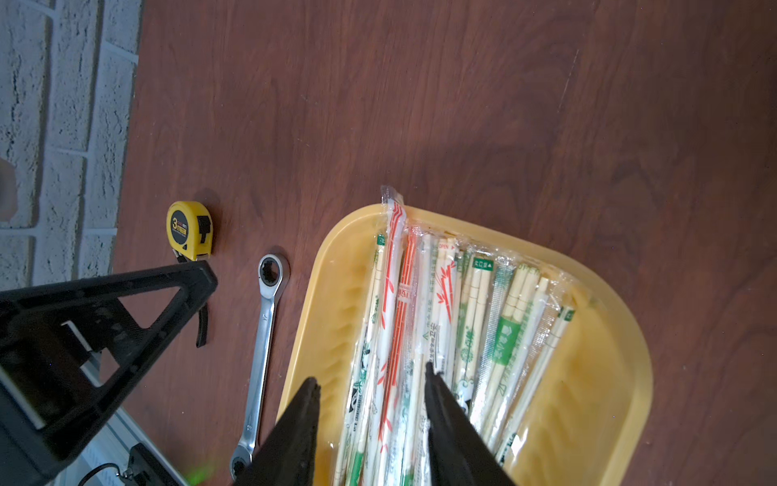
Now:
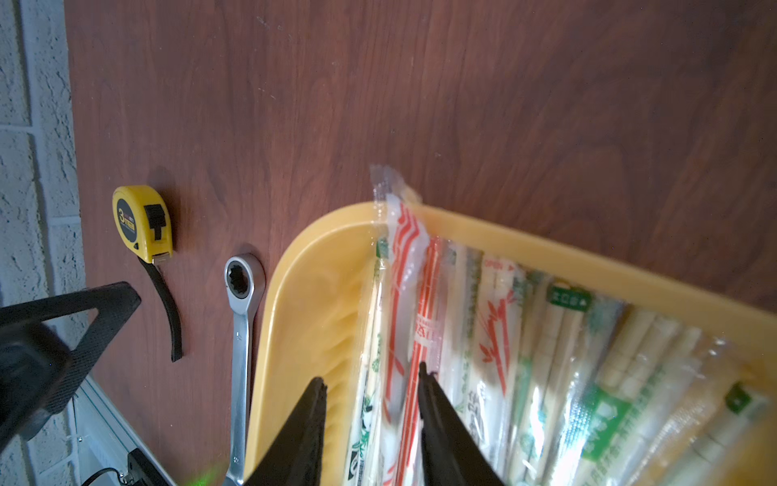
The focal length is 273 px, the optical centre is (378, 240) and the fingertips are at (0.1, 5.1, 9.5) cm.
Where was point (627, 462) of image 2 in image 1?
[519, 362]
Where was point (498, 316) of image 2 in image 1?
[446, 275]
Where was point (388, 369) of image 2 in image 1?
[380, 321]
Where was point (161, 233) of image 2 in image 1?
[205, 238]
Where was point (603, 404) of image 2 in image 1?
[504, 326]
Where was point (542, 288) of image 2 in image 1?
[472, 260]
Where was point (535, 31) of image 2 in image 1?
[467, 122]
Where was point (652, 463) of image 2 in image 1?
[531, 360]
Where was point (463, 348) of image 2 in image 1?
[428, 299]
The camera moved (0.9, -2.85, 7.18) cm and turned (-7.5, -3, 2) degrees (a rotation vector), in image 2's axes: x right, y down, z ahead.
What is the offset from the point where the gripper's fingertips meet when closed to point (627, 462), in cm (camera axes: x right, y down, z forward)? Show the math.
In image 1: (519, 362)
Lens distortion: small
Without the rotation = (519, 362) rotated by (7.5, 3, -2) degrees = (534, 319)
Disparity in y = 319 − 462 = -143 px
Pixels from centre = 319 − 240 = 79 px
Depth = (focal length × move down − pixels from centre × move ahead) ÷ disparity = (273 × (-2.85) − 79 × 7.18) ÷ (-143) = (-778.05 − 567.22) ÷ (-143) = -1345.27 ÷ (-143) = 9.4 cm
Right of the camera ≈ 8.6 cm
Down from the camera ≈ 7.1 cm
From the fingertips = (right, down, depth) − fingertips = (8.6, 7.1, 9.4) − (0.1, 5.1, 9.5) = (8.5, 2.0, -0.1) cm
Would closing now pinch that exact spot? no
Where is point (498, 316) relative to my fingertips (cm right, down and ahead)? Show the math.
In image 1: (446, 275)
Lens distortion: small
Without the rotation = (446, 275) rotated by (7.5, 3, -2) degrees = (461, 237)
Disparity in y = 237 − 316 = -79 px
Pixels from centre = 237 − 240 = -3 px
Depth = (focal length × move down − pixels from centre × move ahead) ÷ disparity = (273 × (-2.85) − (-3) × 7.18) ÷ (-79) = (-778.05 − (-21.54)) ÷ (-79) = -756.51 ÷ (-79) = 9.6 cm
Right of the camera ≈ 4.2 cm
Down from the camera ≈ 2.5 cm
From the fingertips = (right, down, depth) − fingertips = (4.2, 2.5, 9.6) − (0.1, 5.1, 9.5) = (4.1, -2.6, 0.1) cm
Would closing now pinch that exact spot? no
